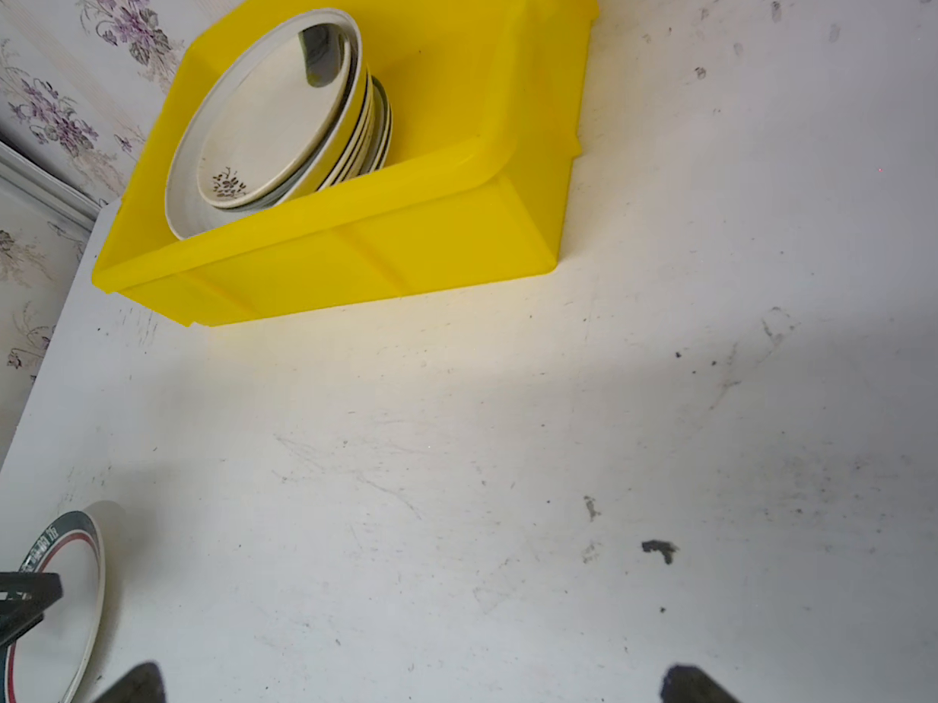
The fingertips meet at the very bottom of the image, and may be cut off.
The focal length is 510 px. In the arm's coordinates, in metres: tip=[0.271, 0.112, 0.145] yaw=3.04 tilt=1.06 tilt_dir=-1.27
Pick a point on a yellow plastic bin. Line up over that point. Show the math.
Yellow plastic bin: pixel (472, 17)
Where the gripper would land: (608, 681)
Gap right in the image ≈ -0.022 m
Gap up in the image ≈ 0.405 m
Image right, in the arm's axes = (cos(yaw), sin(yaw)) = (cos(3.04), sin(3.04)) = (-0.995, 0.101)
Image up, in the arm's axes = (-sin(yaw), cos(yaw)) = (-0.101, -0.995)
Move = gap right × image right + gap up × image up = -0.022 × (-0.995, 0.101) + 0.405 × (-0.101, -0.995) = (-0.019, -0.405) m
New position = tip + move = (0.271, 0.112) + (-0.019, -0.405) = (0.252, -0.293) m
Distance to move = √((-0.019)² + (-0.405)²) = 0.405 m
Lined up to begin with (within 0.02 m)? 0.405 ≥ 0.02, so no
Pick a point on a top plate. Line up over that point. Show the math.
Top plate: pixel (280, 109)
Where the gripper would land: (608, 681)
Gap right in the image ≈ -0.164 m
Gap up in the image ≈ 0.364 m
Image right, in the arm's axes = (cos(yaw), sin(yaw)) = (cos(3.04), sin(3.04)) = (-0.995, 0.101)
Image up, in the arm's axes = (-sin(yaw), cos(yaw)) = (-0.101, -0.995)
Move = gap right × image right + gap up × image up = -0.164 × (-0.995, 0.101) + 0.364 × (-0.101, -0.995) = (0.126, -0.379) m
New position = tip + move = (0.271, 0.112) + (0.126, -0.379) = (0.397, -0.267) m
Distance to move = √(0.126² + (-0.379)²) = 0.399 m
Lined up to begin with (within 0.02 m)? 0.399 ≥ 0.02, so no
